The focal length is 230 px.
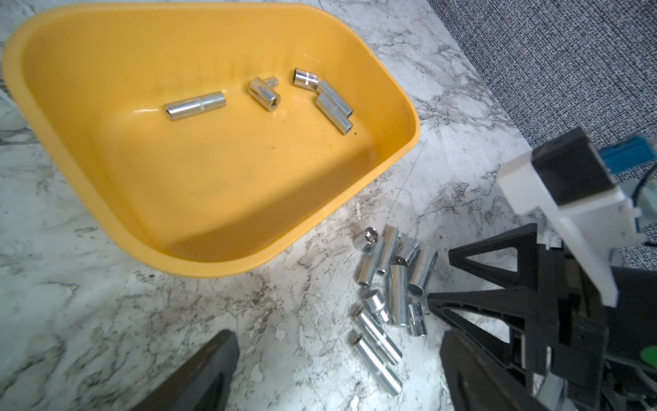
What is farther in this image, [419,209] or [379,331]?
[419,209]

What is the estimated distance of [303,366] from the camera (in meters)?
0.153

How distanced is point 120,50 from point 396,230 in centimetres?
23.1

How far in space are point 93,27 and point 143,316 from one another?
148 mm

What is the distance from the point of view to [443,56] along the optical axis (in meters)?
0.474

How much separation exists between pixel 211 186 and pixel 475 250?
23.7cm

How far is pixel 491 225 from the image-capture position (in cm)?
31.0

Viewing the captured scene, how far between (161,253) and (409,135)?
19.6 cm

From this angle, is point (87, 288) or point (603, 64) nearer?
point (87, 288)

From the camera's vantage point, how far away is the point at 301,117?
23.3cm

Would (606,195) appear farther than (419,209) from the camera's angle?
No

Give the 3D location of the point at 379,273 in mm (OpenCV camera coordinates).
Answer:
(39, 53, 201)

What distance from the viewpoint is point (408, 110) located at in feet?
0.702

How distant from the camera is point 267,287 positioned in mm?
161

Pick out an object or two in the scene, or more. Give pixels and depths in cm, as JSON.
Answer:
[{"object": "storage box", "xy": [212, 178], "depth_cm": 17.2}]

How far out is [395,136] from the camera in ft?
0.760

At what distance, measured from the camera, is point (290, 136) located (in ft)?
0.716

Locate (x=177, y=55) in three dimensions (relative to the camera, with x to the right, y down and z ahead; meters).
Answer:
(-0.111, -0.100, 0.161)
